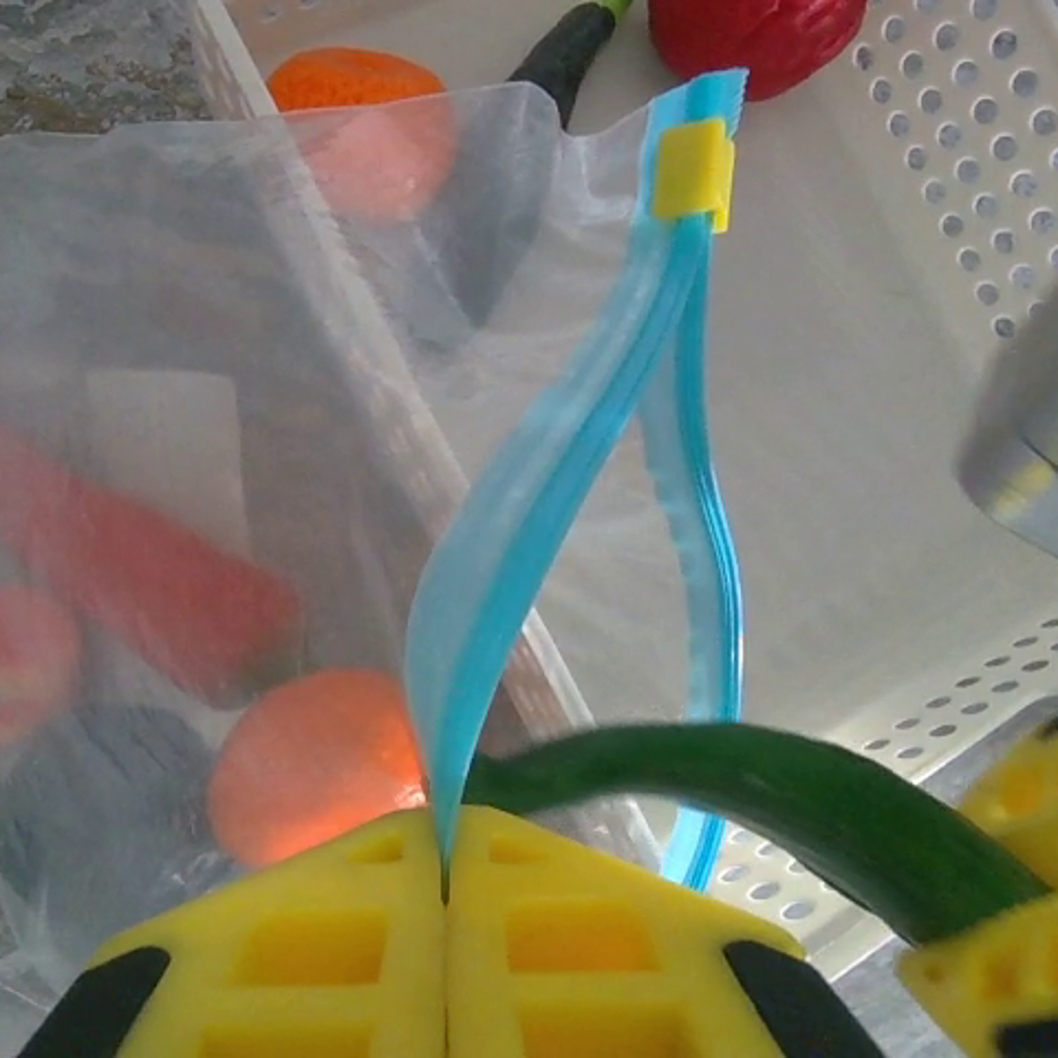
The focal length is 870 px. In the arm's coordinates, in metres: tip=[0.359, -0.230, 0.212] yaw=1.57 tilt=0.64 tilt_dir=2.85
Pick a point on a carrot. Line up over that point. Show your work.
Carrot: pixel (87, 530)
Going straight down, the gripper lands at: (328, 749)
Error right in the picture ≈ -0.072 m
Error up in the picture ≈ 0.063 m
Picture right, in the arm's axes = (cos(yaw), sin(yaw)) = (cos(1.57), sin(1.57)) = (0.001, 1.000)
Picture up, in the arm's axes = (-sin(yaw), cos(yaw)) = (-1.000, 0.001)
Move = error right × picture right + error up × picture up = -0.072 × (0.001, 1.000) + 0.063 × (-1.000, 0.001) = (-0.063, -0.072) m
Goal = tip + move = (0.359, -0.230) + (-0.063, -0.072) = (0.296, -0.302) m
Length of the move = √((-0.063)² + (-0.072)²) = 0.096 m
Lined up before the move (within 0.02 m)? 0.096 ≥ 0.02, so no
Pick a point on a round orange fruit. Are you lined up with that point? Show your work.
Round orange fruit: pixel (318, 761)
Going straight down, the gripper lands at: (328, 749)
Error right in the picture ≈ -0.002 m
Error up in the picture ≈ -0.003 m
Picture right, in the arm's axes = (cos(yaw), sin(yaw)) = (cos(1.57), sin(1.57)) = (0.001, 1.000)
Picture up, in the arm's axes = (-sin(yaw), cos(yaw)) = (-1.000, 0.001)
Move = error right × picture right + error up × picture up = -0.002 × (0.001, 1.000) + (-0.003) × (-1.000, 0.001) = (0.003, -0.002) m
Goal = tip + move = (0.359, -0.230) + (0.003, -0.002) = (0.362, -0.232) m
Length of the move = √(0.003² + (-0.002)²) = 0.004 m
Lined up (within 0.02 m)? 0.004 < 0.02, so yes
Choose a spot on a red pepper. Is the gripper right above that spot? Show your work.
Red pepper: pixel (759, 34)
Going straight down, the gripper lands at: (328, 749)
Error right in the picture ≈ 0.140 m
Error up in the picture ≈ 0.231 m
Picture right, in the arm's axes = (cos(yaw), sin(yaw)) = (cos(1.57), sin(1.57)) = (0.001, 1.000)
Picture up, in the arm's axes = (-sin(yaw), cos(yaw)) = (-1.000, 0.001)
Move = error right × picture right + error up × picture up = 0.140 × (0.001, 1.000) + 0.231 × (-1.000, 0.001) = (-0.231, 0.140) m
Goal = tip + move = (0.359, -0.230) + (-0.231, 0.140) = (0.128, -0.090) m
Length of the move = √((-0.231)² + 0.140²) = 0.270 m
Lined up (within 0.02 m)? 0.270 ≥ 0.02, so no
